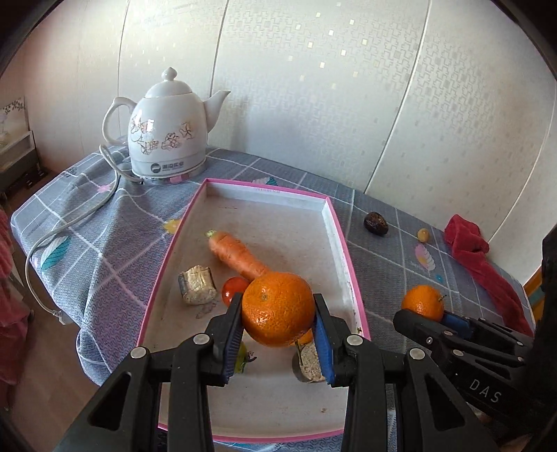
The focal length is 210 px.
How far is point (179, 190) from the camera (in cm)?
31.0
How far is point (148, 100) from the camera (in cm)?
23.4
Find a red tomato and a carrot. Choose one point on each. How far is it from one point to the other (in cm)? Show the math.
Red tomato: pixel (235, 284), depth: about 18.4 cm
Carrot: pixel (225, 245), depth: about 20.9 cm
Difference in the image plane: about 3.7 cm
Depth difference = 20.9 - 18.4 = 2.5 cm
Straight-line distance = sqrt(difference in the image plane^2 + depth difference^2) = sqrt(3.7^2 + 2.5^2) = 4.5 cm
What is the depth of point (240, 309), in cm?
10.1
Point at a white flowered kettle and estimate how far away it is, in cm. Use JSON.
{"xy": [171, 123], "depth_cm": 25.7}
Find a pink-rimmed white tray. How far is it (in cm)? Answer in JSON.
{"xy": [291, 228], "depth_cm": 28.7}
